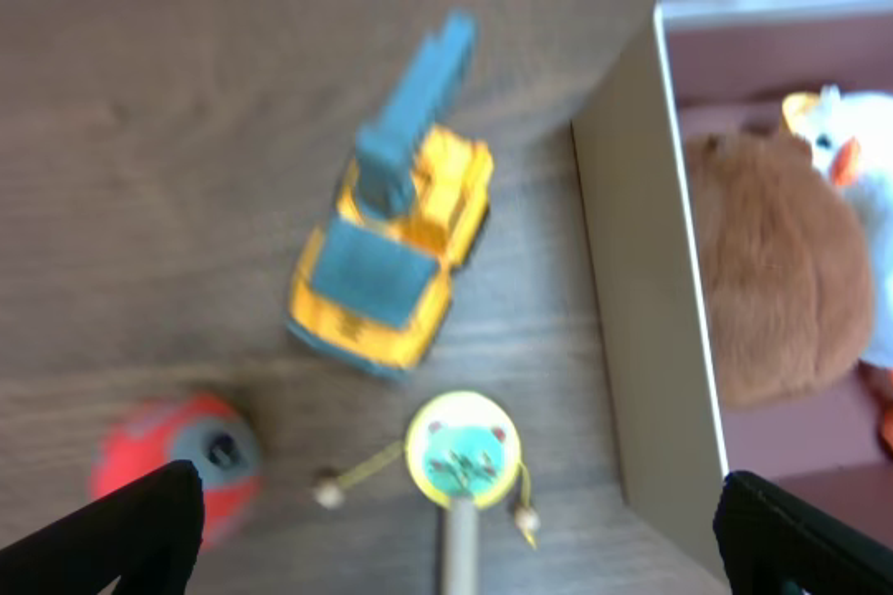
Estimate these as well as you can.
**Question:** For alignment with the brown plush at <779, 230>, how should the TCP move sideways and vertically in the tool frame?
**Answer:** 11 cm to the right, 1 cm up

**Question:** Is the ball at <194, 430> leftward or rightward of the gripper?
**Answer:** left

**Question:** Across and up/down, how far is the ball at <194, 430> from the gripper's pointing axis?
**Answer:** 10 cm to the left, 6 cm down

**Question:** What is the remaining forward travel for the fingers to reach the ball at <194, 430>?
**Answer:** 8 cm

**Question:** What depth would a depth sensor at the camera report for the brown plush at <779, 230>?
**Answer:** 18 cm

